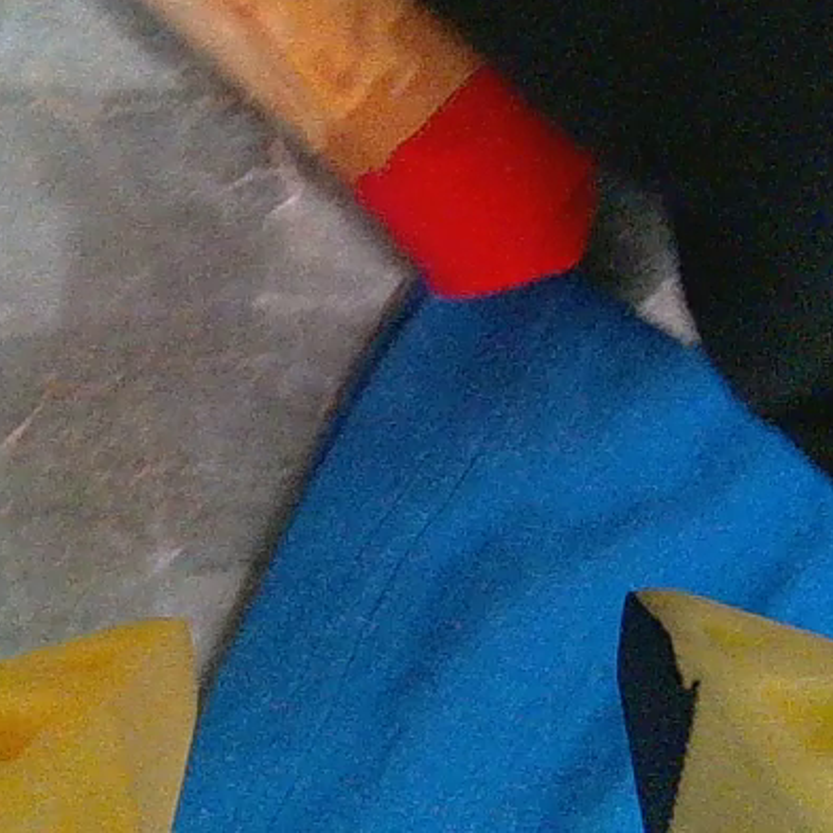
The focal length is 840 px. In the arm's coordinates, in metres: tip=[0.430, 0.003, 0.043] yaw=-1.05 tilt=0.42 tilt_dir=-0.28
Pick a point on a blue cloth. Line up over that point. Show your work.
Blue cloth: pixel (511, 537)
Going straight down, the gripper lands at: (346, 536)
Offset right in the picture ≈ 0.026 m
Offset up in the picture ≈ -0.003 m
Picture right, in the arm's axes = (cos(yaw), sin(yaw)) = (cos(-1.05), sin(-1.05)) = (0.498, -0.867)
Picture up, in the arm's axes = (-sin(yaw), cos(yaw)) = (0.867, 0.498)
Move = offset right × picture right + offset up × picture up = 0.026 × (0.498, -0.867) + (-0.003) × (0.867, 0.498) = (0.010, -0.024) m
Goal = tip + move = (0.430, 0.003) + (0.010, -0.024) = (0.440, -0.021) m
Distance to move = √(0.010² + (-0.024)²) = 0.026 m
Already lined up (within 0.02 m)? 0.026 ≥ 0.02, so no
